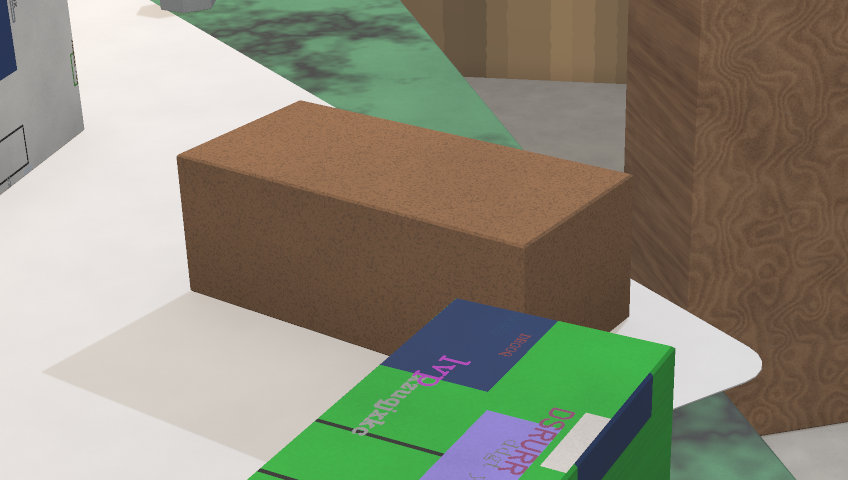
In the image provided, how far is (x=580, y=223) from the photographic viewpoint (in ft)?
1.663

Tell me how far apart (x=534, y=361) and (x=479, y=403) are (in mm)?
24

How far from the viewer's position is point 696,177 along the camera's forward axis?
1840 mm

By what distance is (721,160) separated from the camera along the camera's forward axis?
6.033ft

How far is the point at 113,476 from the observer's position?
0.470 meters

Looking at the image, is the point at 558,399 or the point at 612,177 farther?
the point at 612,177

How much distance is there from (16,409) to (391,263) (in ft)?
0.444

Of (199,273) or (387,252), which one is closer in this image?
(387,252)

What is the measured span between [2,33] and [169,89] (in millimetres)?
147

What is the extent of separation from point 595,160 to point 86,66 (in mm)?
2162

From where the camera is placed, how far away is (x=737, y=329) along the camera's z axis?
1945 millimetres

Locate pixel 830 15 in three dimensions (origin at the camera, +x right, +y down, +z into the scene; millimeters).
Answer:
(482, -266, 1793)

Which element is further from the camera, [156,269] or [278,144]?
[156,269]

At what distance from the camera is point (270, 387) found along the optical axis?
517mm

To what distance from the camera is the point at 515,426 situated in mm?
345

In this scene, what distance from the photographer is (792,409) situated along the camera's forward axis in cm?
201.8

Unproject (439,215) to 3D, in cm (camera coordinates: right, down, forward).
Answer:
(0.5, -0.8, 50.3)
